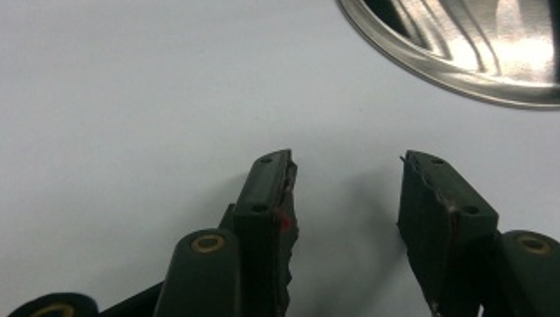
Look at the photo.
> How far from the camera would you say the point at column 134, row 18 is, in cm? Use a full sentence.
The depth of the point at column 134, row 18 is 15.6cm.
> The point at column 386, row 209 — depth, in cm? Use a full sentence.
Looking through the camera, the point at column 386, row 209 is about 11.2cm away.
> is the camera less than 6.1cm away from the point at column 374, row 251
No
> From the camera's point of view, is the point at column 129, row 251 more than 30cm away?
No
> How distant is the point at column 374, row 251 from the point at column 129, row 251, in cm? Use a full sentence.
A string stretched from the point at column 129, row 251 to the point at column 374, row 251 would measure 6.9cm.
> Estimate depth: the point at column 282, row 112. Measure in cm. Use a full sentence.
The point at column 282, row 112 sits 13.1cm from the camera.
